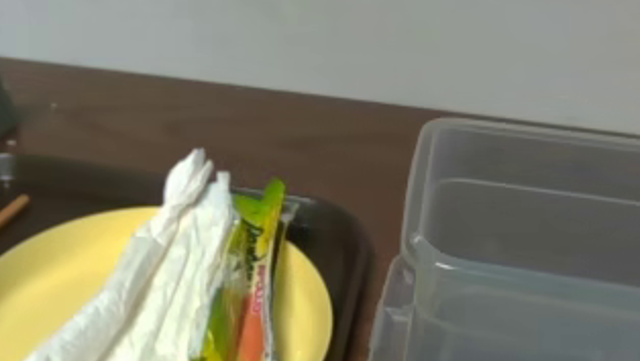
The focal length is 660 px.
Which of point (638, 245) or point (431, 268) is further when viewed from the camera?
point (638, 245)

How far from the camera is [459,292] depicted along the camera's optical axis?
0.24m

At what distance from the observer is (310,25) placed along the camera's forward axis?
23.65 inches

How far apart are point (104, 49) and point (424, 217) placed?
18.69 inches

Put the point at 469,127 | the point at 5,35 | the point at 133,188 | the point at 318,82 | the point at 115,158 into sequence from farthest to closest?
1. the point at 5,35
2. the point at 318,82
3. the point at 115,158
4. the point at 133,188
5. the point at 469,127

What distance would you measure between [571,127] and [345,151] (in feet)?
0.71

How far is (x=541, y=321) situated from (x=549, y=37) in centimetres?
38.7

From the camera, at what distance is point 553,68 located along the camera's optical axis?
1.893 feet

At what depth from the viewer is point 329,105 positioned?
0.61m

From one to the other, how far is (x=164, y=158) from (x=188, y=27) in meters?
0.17

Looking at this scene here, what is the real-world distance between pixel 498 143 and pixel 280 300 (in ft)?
0.45

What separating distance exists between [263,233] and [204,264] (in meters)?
0.04

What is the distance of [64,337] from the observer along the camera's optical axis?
31.1 cm

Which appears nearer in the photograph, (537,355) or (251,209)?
(537,355)

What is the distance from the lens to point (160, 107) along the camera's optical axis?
58.7 centimetres

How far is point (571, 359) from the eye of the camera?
24.8 cm

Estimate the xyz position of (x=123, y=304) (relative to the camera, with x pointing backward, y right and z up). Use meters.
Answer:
(-0.338, -0.102, -0.064)

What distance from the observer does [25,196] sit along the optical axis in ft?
1.43

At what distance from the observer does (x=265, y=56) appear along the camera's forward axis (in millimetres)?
622

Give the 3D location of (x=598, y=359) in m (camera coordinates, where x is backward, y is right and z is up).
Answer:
(-0.246, 0.103, -0.067)

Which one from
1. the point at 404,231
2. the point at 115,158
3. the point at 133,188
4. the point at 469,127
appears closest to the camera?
the point at 404,231

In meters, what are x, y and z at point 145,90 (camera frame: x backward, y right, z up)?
(-0.612, -0.162, 0.083)

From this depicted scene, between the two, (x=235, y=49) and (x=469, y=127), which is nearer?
(x=469, y=127)
